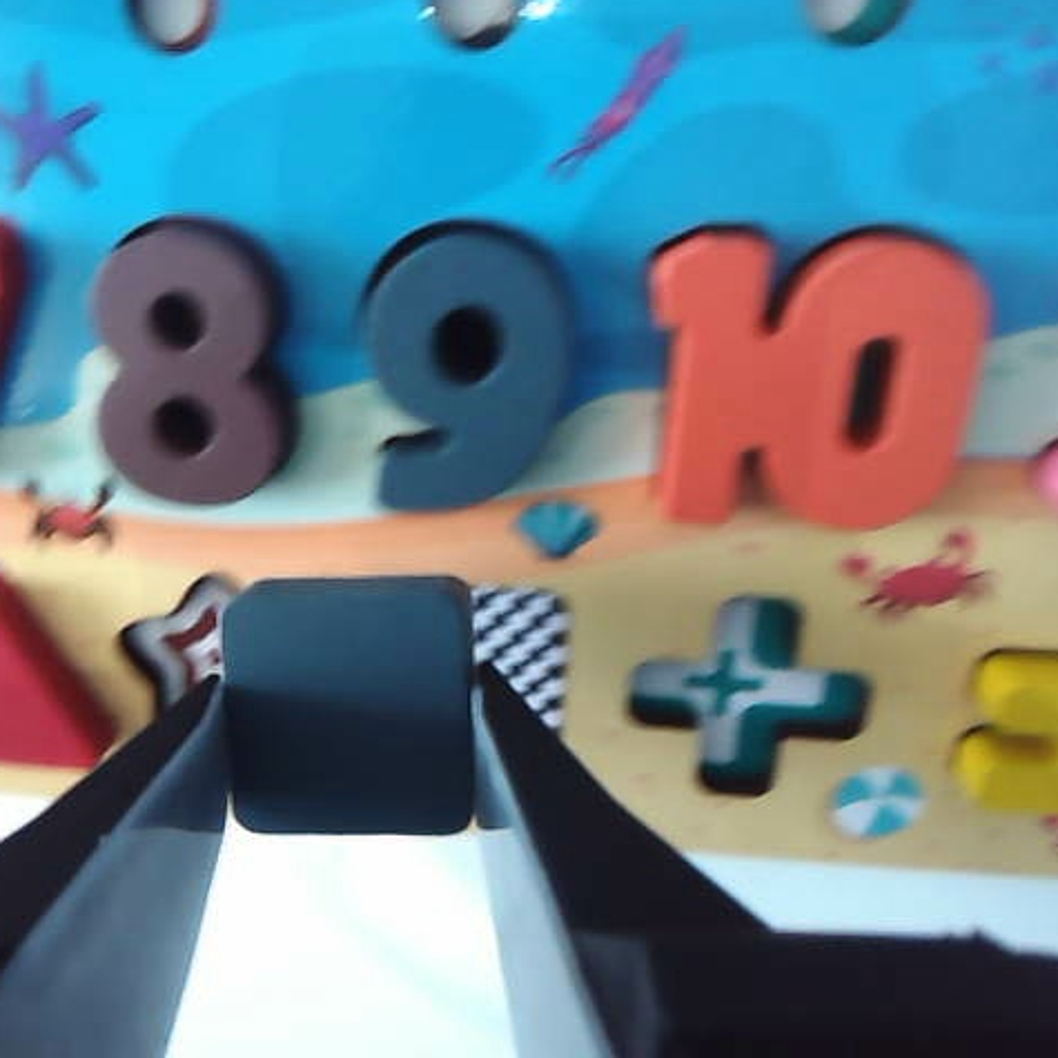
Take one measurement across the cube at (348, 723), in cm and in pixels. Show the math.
Physical span ≈ 3.2 cm
Opposite edges: (348, 580), (348, 834)
Span in the image = 834 − 580 = 254 px
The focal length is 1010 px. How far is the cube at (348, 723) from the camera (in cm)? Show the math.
Depth = focal length × physical span / span in the image = 1010 × 3.2 / 254 = 12.7 cm
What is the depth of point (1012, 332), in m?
0.132
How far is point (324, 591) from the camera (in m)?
0.127
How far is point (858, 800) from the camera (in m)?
0.163
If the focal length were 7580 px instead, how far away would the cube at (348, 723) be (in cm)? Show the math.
Depth = focal length × physical span / span in the image = 7580 × 3.2 / 254 = 95.5 cm
